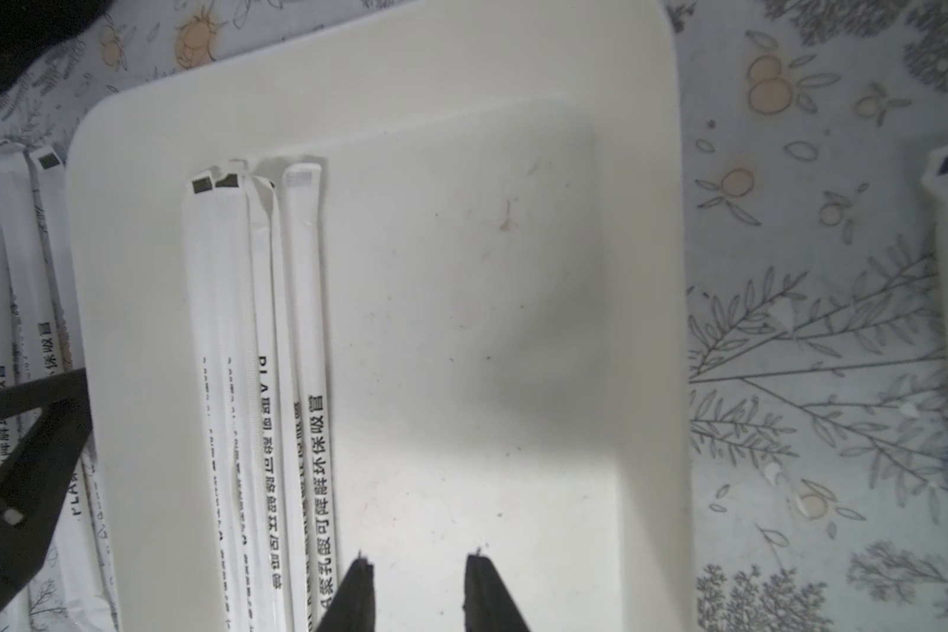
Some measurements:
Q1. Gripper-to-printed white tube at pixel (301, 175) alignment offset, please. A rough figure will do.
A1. 5 cm to the left, 8 cm up

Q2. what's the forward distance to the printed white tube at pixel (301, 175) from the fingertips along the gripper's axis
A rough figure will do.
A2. Approx. 10 cm

